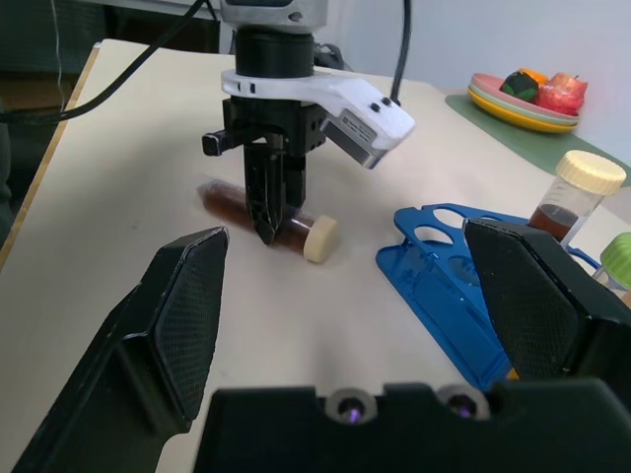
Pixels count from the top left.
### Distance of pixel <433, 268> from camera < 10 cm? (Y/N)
N

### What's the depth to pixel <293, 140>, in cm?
approximately 22.8 cm

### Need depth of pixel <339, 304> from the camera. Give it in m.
approximately 0.250 m

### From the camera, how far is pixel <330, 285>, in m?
approximately 0.262 m

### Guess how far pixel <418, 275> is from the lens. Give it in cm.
approximately 25.4 cm

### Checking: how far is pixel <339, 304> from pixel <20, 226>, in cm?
approximately 21.2 cm

